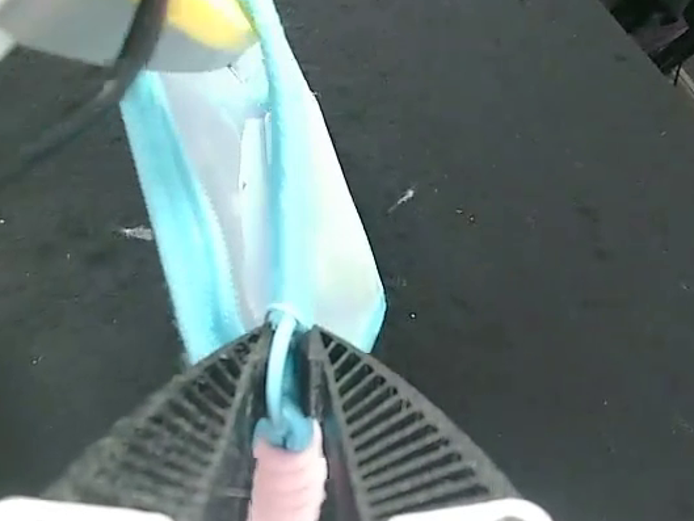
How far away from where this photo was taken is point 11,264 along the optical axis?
28.3 centimetres

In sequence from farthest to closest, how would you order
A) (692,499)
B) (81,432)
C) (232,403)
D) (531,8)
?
(531,8) → (692,499) → (81,432) → (232,403)

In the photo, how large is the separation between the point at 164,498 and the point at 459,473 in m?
0.04

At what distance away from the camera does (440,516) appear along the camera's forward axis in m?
0.08

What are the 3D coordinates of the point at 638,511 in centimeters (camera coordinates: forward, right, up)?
(32.4, 15.3, -13.2)

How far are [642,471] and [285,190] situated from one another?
0.933 ft

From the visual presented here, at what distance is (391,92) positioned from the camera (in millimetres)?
357

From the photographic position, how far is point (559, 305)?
1.134 feet

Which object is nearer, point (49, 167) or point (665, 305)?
point (49, 167)

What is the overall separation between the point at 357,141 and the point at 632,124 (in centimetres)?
18.8

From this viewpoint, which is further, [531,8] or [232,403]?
[531,8]

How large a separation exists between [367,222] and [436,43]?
0.13 metres

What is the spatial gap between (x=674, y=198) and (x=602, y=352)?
0.12 metres

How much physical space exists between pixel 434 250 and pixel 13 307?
21.7 cm

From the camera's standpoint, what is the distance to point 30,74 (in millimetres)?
310

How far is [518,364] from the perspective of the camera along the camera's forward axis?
331 millimetres

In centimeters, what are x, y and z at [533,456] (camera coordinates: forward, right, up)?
(31.9, 9.7, -10.2)

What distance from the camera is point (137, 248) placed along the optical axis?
11.77 inches

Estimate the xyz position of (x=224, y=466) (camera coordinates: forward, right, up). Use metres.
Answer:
(0.093, -0.019, -0.032)

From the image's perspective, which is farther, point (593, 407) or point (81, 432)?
point (593, 407)

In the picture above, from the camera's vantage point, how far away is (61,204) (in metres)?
0.30

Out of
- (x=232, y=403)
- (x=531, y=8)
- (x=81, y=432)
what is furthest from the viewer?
(x=531, y=8)

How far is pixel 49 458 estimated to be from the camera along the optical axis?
0.27m
